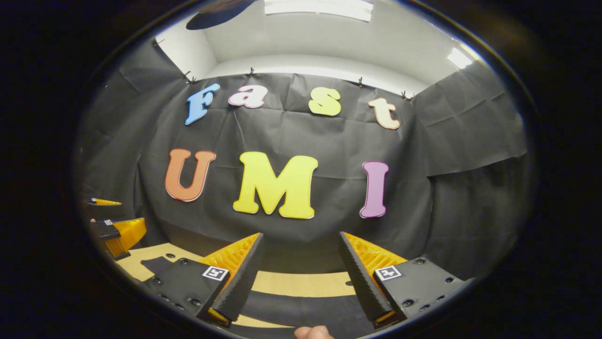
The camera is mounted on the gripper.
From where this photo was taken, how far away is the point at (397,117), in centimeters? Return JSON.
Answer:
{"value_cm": 82.9}
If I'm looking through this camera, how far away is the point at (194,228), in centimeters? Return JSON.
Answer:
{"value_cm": 53.6}
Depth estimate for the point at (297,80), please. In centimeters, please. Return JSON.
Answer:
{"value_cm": 85.4}
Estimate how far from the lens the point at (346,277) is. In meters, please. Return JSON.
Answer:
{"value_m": 0.587}
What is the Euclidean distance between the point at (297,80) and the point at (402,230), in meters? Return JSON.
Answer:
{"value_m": 1.277}
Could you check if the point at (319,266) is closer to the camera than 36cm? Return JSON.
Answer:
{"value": false}
